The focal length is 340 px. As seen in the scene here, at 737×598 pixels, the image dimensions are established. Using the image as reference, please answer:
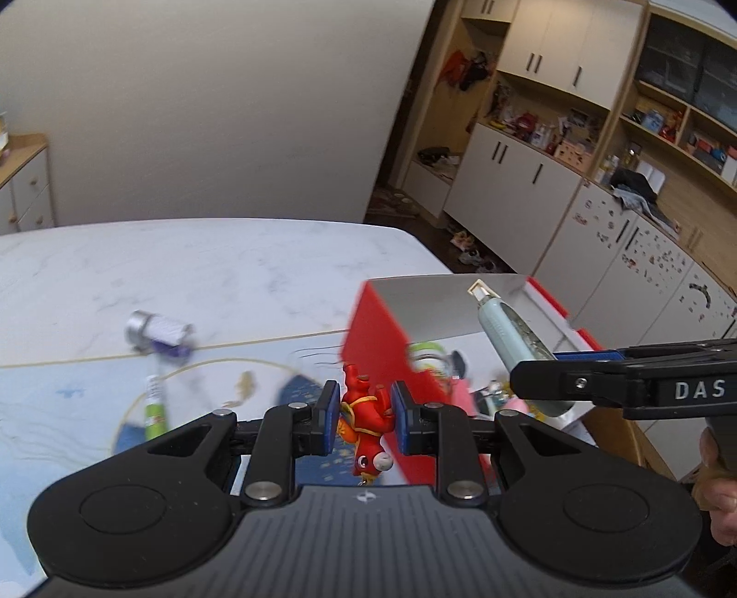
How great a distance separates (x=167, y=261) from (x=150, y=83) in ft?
2.616

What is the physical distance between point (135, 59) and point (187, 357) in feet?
3.319

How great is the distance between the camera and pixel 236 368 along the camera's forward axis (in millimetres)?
338

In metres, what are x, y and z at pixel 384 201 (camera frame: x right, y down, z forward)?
(0.173, -0.919, 2.910)

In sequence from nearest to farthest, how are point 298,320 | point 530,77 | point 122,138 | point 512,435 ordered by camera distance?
point 512,435 → point 298,320 → point 122,138 → point 530,77

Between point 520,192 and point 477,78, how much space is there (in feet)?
4.291

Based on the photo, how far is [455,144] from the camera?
2855 millimetres

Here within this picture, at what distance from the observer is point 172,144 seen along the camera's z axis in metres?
0.915

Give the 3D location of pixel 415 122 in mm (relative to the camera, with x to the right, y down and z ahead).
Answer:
(452, -1667, 2767)

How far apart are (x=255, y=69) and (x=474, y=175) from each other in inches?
73.96

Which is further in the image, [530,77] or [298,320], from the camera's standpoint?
[530,77]

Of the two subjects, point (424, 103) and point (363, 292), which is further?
point (424, 103)

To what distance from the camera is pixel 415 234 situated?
261.4 centimetres

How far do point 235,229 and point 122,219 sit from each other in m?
0.801

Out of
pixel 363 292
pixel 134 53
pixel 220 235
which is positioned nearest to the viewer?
pixel 363 292

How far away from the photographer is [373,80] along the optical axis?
1.065 metres

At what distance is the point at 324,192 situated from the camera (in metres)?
1.309

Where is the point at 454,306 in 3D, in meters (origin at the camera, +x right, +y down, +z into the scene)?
(0.113, -0.001, 0.428)

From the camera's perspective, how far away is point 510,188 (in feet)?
6.819

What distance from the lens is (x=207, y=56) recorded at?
776mm

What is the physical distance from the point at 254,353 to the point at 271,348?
0.85 inches

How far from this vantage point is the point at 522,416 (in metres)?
0.091

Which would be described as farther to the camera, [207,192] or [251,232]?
[207,192]
